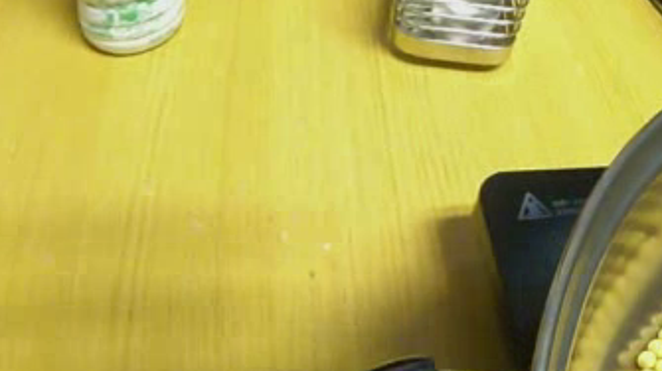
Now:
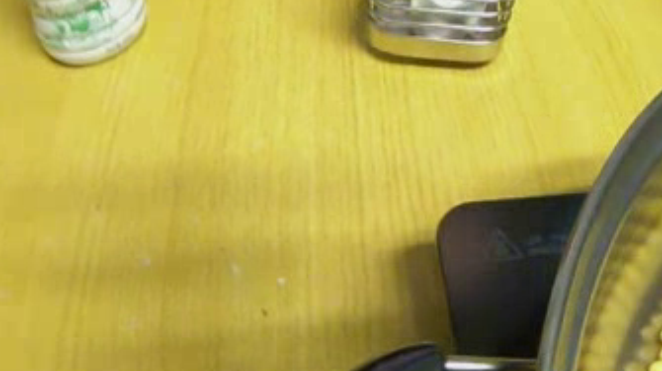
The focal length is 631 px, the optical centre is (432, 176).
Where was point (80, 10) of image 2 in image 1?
[130, 1]
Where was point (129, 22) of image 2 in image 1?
[172, 16]
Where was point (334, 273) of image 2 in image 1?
[370, 252]
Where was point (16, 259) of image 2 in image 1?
[64, 228]
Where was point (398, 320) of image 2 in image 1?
[433, 283]
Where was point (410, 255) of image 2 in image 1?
[440, 228]
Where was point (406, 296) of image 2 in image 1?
[439, 263]
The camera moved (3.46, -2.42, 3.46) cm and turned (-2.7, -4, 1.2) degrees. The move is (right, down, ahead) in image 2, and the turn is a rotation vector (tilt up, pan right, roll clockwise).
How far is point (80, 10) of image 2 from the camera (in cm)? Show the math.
Same point in image 1: (130, 1)
Lens distortion: too large to triangulate
Estimated depth: about 28.7 cm
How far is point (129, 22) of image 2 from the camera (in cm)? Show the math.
Same point in image 1: (172, 16)
Lens distortion: too large to triangulate
Estimated depth: about 32.0 cm
